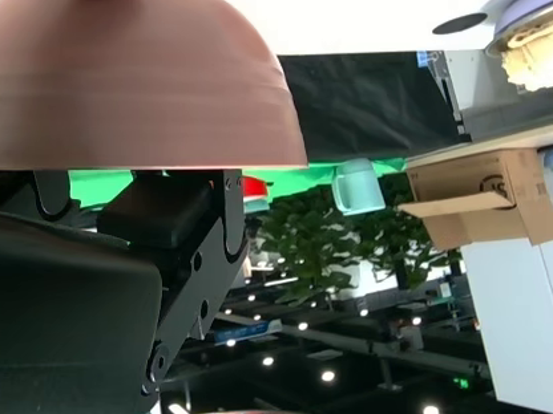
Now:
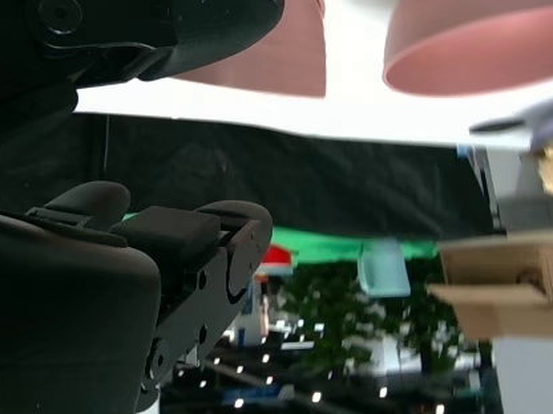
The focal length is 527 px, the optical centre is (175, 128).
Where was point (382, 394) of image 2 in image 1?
[363, 314]
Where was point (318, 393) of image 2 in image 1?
[304, 323]
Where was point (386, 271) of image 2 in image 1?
[360, 190]
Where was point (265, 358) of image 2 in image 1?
[251, 298]
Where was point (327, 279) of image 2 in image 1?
[302, 214]
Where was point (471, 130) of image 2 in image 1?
[434, 32]
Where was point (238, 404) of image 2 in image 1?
[230, 343]
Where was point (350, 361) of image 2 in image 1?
[331, 288]
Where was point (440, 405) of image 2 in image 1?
[417, 316]
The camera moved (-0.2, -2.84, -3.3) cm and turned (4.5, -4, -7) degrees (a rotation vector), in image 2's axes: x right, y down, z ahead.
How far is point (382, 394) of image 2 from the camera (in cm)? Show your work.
Match in image 1: (363, 314)
Lens distortion: small
With the camera's turn undone = (363, 314) rotated by (-4.5, 4, 7) degrees = (384, 393)
Parallax in x = 384 - 382 = 2 px, too small to triangulate
Depth by eye ≈ 514.1 cm
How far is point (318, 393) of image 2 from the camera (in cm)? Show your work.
Match in image 1: (304, 323)
Lens distortion: small
With the camera's turn undone = (304, 323) rotated by (-4.5, 4, 7) degrees = (320, 393)
Parallax in x = 320 - 318 = 2 px, too small to triangulate
Depth by eye ≈ 537.6 cm
